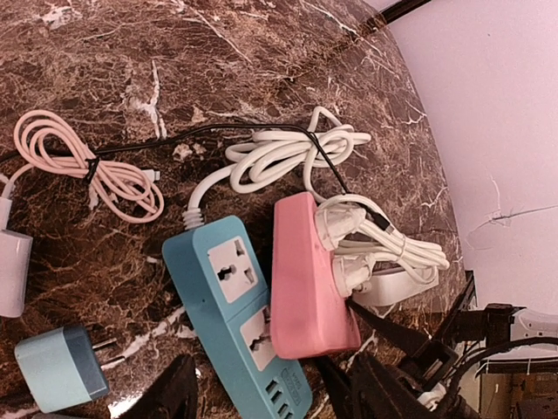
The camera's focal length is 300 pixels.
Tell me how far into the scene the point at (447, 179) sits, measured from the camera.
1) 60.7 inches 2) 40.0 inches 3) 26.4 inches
3)
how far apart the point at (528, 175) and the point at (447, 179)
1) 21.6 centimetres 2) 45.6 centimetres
1)
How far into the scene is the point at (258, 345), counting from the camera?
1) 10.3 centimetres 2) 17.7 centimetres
2)
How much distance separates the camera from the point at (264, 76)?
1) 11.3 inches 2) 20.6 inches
1)
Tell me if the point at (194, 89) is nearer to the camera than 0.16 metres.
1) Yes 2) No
2)
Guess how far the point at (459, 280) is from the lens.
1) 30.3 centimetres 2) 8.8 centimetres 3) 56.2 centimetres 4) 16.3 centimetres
3)
